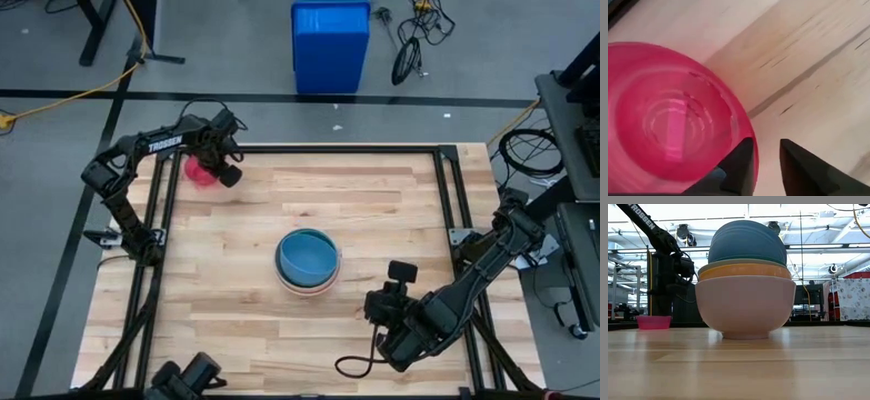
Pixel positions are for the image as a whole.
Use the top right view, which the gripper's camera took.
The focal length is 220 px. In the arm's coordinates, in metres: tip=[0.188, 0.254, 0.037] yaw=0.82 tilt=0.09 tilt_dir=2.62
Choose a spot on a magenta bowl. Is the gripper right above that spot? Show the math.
Magenta bowl: pixel (639, 118)
Spot straight below the gripper: (764, 121)
Error right in the picture ≈ -0.083 m
Error up in the picture ≈ 0.004 m
Picture right, in the arm's axes = (cos(yaw), sin(yaw)) = (cos(0.82), sin(0.82)) = (0.682, 0.731)
Picture up, in the arm's axes = (-sin(yaw), cos(yaw)) = (-0.731, 0.682)
Move = error right × picture right + error up × picture up = -0.083 × (0.682, 0.731) + 0.004 × (-0.731, 0.682) = (-0.060, -0.058) m
New position = tip + move = (0.188, 0.254) + (-0.060, -0.058) = (0.128, 0.196) m
Distance to move = √((-0.060)² + (-0.058)²) = 0.083 m
Lined up (within 0.02 m)? 0.083 ≥ 0.02, so no
